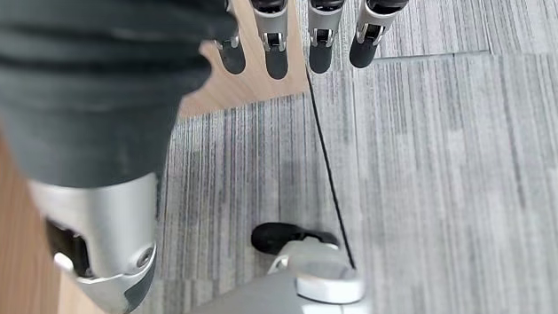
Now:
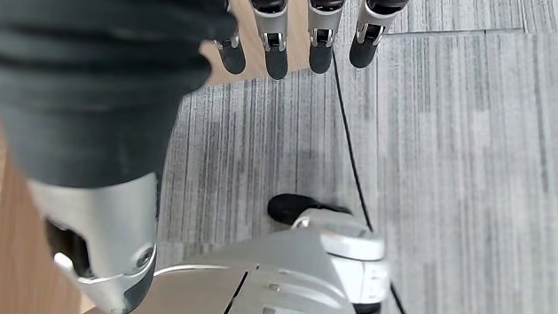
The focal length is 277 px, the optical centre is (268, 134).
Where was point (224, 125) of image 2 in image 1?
[205, 154]
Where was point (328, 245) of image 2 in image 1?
[306, 289]
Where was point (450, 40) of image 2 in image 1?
[421, 64]
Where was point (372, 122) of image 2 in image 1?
[351, 145]
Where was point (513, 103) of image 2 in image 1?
[484, 122]
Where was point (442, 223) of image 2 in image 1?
[426, 244]
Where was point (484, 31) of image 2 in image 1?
[453, 54]
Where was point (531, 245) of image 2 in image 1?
[514, 261]
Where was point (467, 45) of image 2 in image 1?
[437, 68]
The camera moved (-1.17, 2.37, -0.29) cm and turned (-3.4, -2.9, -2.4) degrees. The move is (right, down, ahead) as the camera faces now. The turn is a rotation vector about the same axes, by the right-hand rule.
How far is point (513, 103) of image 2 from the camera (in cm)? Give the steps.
In image 1: (484, 122)
Lens distortion: small
Corrected for the turn = (484, 122) rotated by (3.4, 2.9, 2.4) degrees = (509, 114)
Parallax in y = 114 - 103 = 11 px
Pixels from centre = 114 - 134 = -20 px
Depth = (focal length * move down - pixels from centre * move ahead) / parallax = (277 * 2.37 - (-20) * (-0.29)) / 11 = (656.49 - 5.8) / 11 = 650.69 / 11 = 59.2 cm
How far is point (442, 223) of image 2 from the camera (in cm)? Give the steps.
In image 1: (426, 244)
Lens distortion: small
Corrected for the turn = (426, 244) rotated by (3.4, 2.9, 2.4) degrees = (437, 235)
Parallax in y = 235 - 223 = 12 px
Pixels from centre = 235 - 134 = 101 px
Depth = (focal length * move down - pixels from centre * move ahead) / parallax = (277 * 2.37 - 101 * (-0.29)) / 12 = (656.49 - (-29.29)) / 12 = 685.78 / 12 = 57.1 cm
